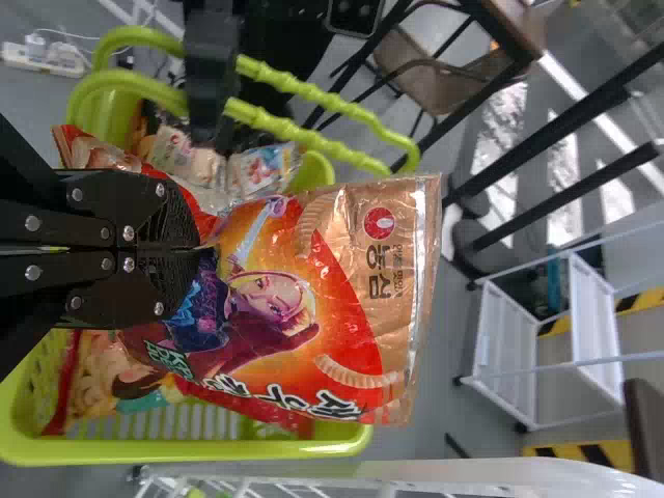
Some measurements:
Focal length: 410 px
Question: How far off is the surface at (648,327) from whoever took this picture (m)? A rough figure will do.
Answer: 1.6

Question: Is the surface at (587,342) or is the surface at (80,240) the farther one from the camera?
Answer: surface at (587,342)

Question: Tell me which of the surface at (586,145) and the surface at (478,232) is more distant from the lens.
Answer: surface at (586,145)

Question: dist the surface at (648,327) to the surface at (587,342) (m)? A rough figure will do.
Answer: 0.4

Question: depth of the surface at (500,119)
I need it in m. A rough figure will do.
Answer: 3.0

